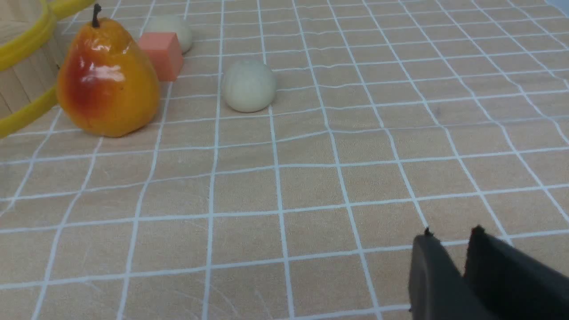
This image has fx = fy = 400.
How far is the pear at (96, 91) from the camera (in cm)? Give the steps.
True size: about 8.2 cm
Endpoints: (71, 120), (138, 45)
Size in pixels = sqrt((138 - 71)^2 + (120 - 45)^2) = 101 px
Distance from the camera = focal length * true size / size in pixels = 400 * 8.2 / 101 = 32.5 cm
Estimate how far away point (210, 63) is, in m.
0.442
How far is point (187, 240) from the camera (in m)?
0.265
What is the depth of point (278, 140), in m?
0.340
